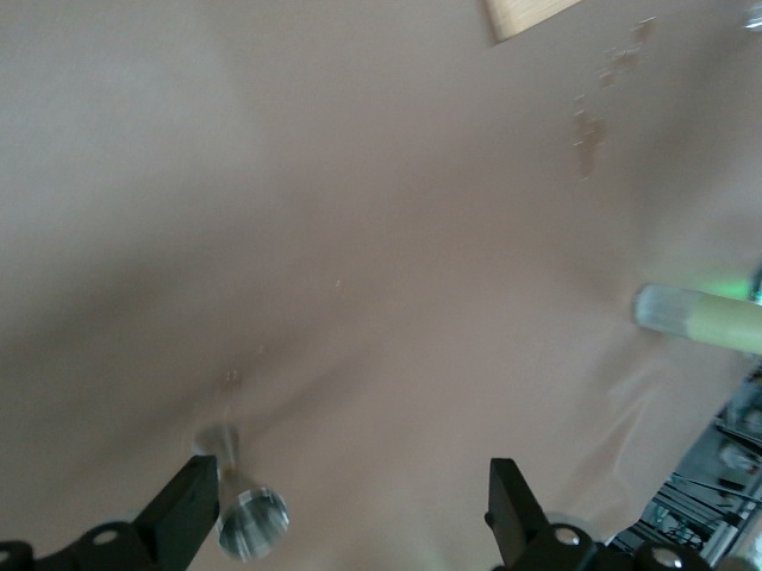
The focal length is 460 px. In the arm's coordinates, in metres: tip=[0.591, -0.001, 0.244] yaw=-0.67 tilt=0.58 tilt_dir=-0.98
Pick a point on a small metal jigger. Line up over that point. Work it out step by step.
Small metal jigger: at (253, 522)
Where the gripper would land: (205, 303)
Gap right in the image ~ -0.007 m (measured in the arm's xy plane; from this camera angle, the point appears right of the landing spot)
Gap up in the image ~ -0.130 m
Image right, in the arm's axes = (cos(yaw), sin(yaw)) = (cos(-0.67), sin(-0.67)) = (0.784, -0.621)
Image up, in the arm's axes = (-sin(yaw), cos(yaw)) = (0.621, 0.784)
Move = gap right * image right + gap up * image up = -0.007 * (0.784, -0.621) + (-0.130) * (0.621, 0.784) = (-0.086, -0.098) m
New position = tip + move = (0.591, -0.001) + (-0.086, -0.098) = (0.505, -0.099) m
Distance to move = sqrt((-0.086)**2 + (-0.098)**2) = 0.130 m
Lined up before moving (within 0.02 m)? 0.130 >= 0.02, so no
